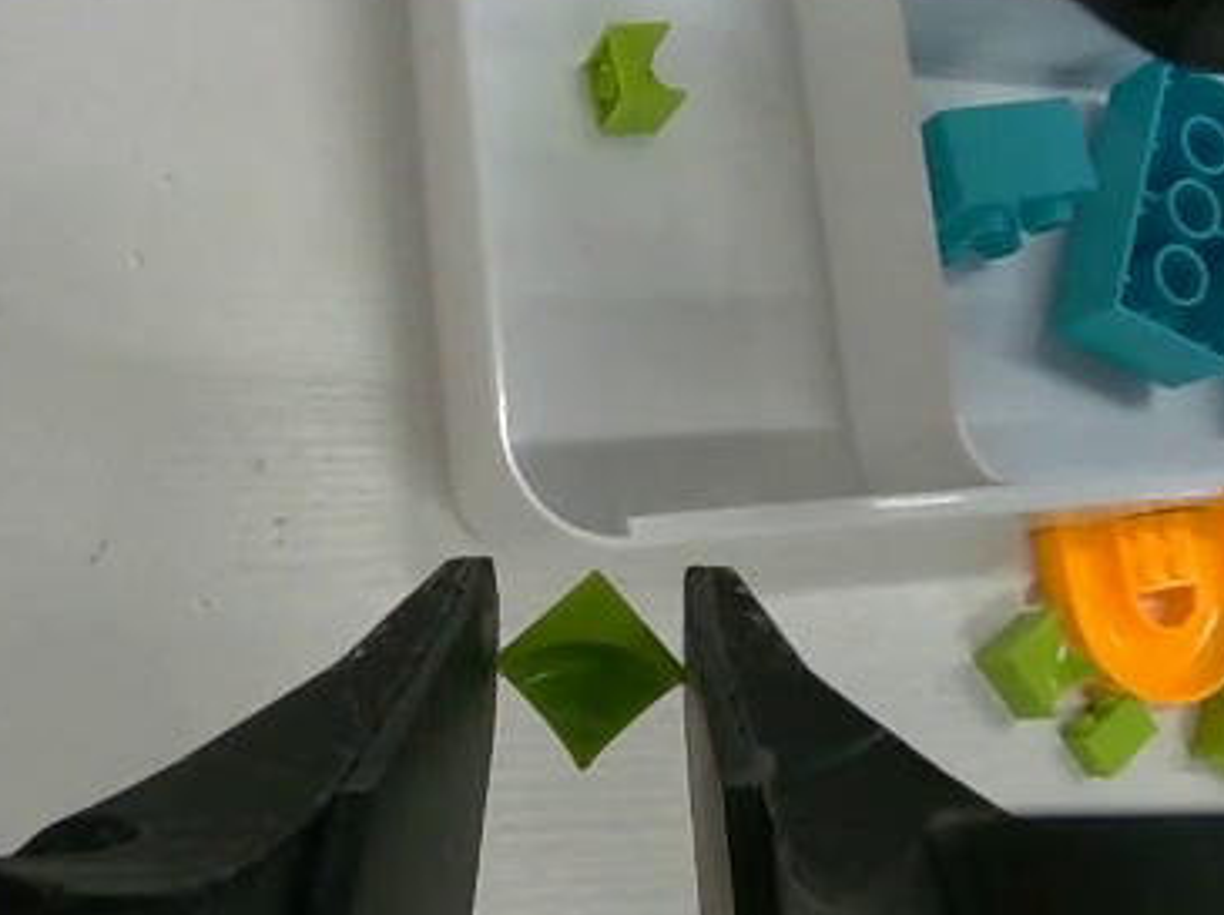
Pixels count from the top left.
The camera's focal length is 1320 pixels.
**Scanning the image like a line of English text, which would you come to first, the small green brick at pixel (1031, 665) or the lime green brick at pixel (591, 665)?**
the lime green brick

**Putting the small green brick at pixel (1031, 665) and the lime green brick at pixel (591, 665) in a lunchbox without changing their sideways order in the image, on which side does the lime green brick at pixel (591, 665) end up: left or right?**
left

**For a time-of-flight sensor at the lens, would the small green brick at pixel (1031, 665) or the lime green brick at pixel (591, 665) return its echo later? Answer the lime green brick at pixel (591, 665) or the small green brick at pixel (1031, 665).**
the small green brick

